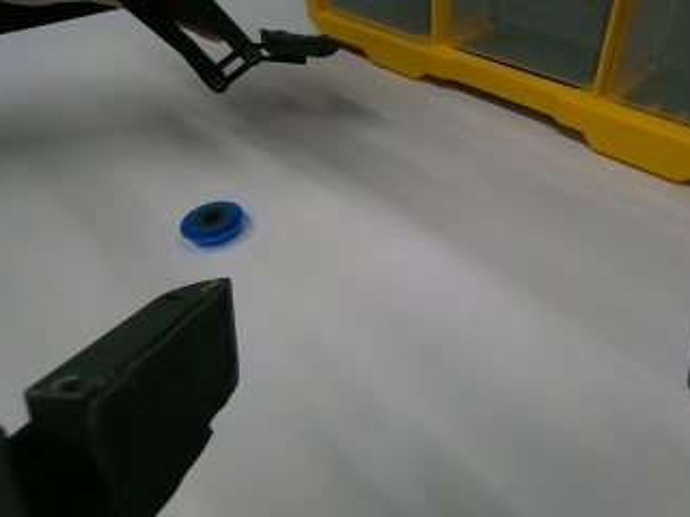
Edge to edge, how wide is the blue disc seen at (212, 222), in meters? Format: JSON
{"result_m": 0.029}

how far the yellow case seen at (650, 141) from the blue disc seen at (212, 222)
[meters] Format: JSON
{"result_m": 0.221}

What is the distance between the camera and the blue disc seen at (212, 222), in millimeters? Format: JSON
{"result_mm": 220}

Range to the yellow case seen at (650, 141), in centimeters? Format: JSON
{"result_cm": 23.8}

